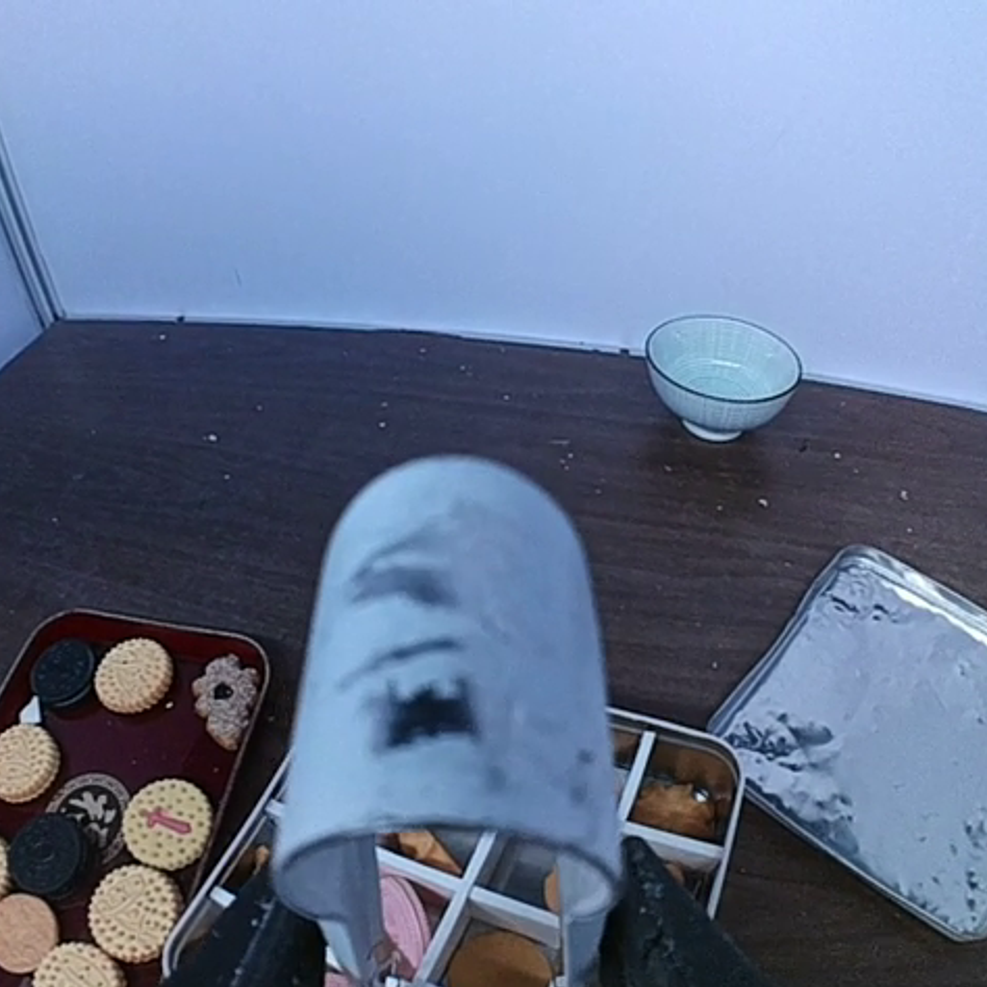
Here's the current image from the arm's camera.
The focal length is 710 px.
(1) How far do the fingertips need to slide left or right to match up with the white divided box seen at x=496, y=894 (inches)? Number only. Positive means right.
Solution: 0.6
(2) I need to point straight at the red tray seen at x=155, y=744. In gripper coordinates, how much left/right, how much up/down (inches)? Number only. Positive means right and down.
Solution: (-6.3, 6.7)
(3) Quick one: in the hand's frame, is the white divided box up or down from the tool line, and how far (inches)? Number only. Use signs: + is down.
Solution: 5.5
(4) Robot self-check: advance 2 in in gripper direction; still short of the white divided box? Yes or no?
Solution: Yes
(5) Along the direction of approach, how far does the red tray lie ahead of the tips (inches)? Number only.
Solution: 7.6
